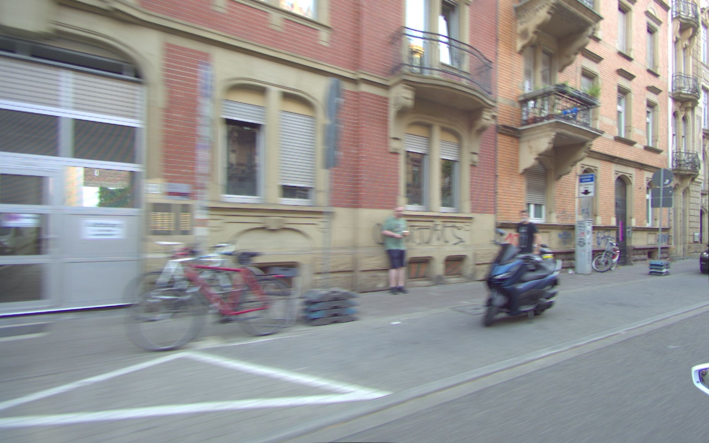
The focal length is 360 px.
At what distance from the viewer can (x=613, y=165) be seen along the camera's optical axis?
14.6m

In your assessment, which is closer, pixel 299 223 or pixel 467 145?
pixel 299 223

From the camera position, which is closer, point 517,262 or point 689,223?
point 517,262

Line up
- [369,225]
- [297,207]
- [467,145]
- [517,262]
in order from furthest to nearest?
[467,145], [369,225], [297,207], [517,262]

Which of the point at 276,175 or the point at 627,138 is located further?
the point at 627,138

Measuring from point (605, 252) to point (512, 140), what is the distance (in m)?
5.51

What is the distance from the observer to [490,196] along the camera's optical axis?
10.1 m

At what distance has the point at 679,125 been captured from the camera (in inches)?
750

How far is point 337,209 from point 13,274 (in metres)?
7.56

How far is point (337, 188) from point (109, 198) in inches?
156

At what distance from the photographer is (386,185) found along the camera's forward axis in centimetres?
809

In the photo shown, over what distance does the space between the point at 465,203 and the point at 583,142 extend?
188 inches

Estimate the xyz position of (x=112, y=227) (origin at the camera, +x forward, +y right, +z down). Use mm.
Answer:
(5628, -3796, 48)

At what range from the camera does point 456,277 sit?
30.3 feet

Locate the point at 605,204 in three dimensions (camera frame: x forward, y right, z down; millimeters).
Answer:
(14227, 9732, -746)

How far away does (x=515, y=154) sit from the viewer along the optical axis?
10800 millimetres

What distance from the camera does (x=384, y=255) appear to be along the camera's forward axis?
7919 mm

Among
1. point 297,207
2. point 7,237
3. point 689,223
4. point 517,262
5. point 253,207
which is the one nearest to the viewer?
point 517,262

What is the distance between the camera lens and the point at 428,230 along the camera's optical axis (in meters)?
8.80

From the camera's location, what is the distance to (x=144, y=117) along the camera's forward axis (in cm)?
572

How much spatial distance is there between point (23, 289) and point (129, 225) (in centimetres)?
262

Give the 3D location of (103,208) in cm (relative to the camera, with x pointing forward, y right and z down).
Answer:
(556, -389, -23)

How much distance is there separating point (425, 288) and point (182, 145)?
5.41 m
